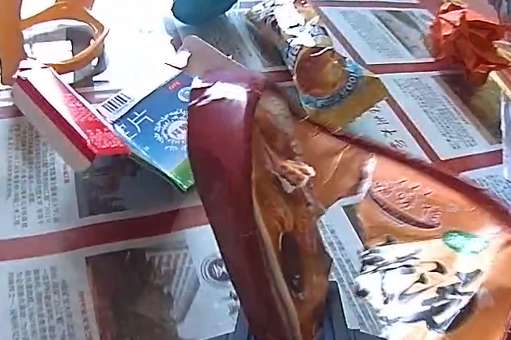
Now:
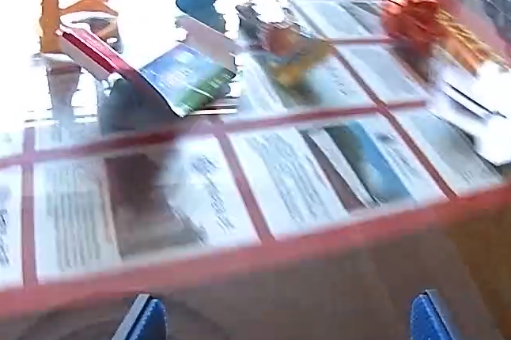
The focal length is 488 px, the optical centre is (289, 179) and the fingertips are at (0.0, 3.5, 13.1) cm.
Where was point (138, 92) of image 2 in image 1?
[121, 155]
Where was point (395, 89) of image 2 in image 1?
[455, 141]
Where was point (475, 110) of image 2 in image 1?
out of view
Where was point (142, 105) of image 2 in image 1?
[134, 171]
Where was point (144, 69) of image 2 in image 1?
[134, 112]
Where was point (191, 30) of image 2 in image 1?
[194, 52]
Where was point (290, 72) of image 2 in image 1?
[329, 120]
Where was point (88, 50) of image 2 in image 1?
[42, 101]
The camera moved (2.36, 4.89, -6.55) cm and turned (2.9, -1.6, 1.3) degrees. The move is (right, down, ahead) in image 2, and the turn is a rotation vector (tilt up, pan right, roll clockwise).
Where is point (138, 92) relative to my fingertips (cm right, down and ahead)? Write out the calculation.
Match in image 1: (121, 155)
Lens distortion: small
Without the rotation = (121, 155) rotated by (-2.9, 1.6, -1.3) degrees = (136, 183)
Shift in y = 183 - 92 = 91 px
Pixels from centre = 183 - 179 = 4 px
Depth = (focal length · move down - pixels from centre · move ahead) / shift = (488 · 4.89 - 4 · (-6.55)) / 91 = (2386.32 - (-26.2)) / 91 = 2412.52 / 91 = 26.5 cm
Right of the camera ≈ -8.7 cm
Down from the camera ≈ -5.0 cm
Offset = (right, down, depth) - fingertips = (-8.7, -5.0, 26.5) - (0.0, 3.5, 13.1) = (-8.7, -8.5, 13.4) cm
If I closed now, would that point be between the fingertips? no
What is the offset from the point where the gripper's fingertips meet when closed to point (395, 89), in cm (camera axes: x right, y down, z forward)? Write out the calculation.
Match in image 1: (455, 141)
Lens distortion: small
Without the rotation = (455, 141) rotated by (-2.9, 1.6, -1.3) degrees = (469, 162)
Shift in x = 469 - 395 = 74 px
Pixels from centre = 469 - 289 = 180 px
Depth = (focal length · move right - pixels from centre · move ahead) / shift = (488 · 2.36 - 180 · (-6.55)) / 74 = (1151.68 - (-1179)) / 74 = 2330.68 / 74 = 31.5 cm
Right of the camera ≈ 7.1 cm
Down from the camera ≈ -6.0 cm
Offset = (right, down, depth) - fingertips = (7.1, -6.0, 31.5) - (0.0, 3.5, 13.1) = (7.1, -9.5, 18.4) cm
If I closed now, would that point be between the fingertips? no
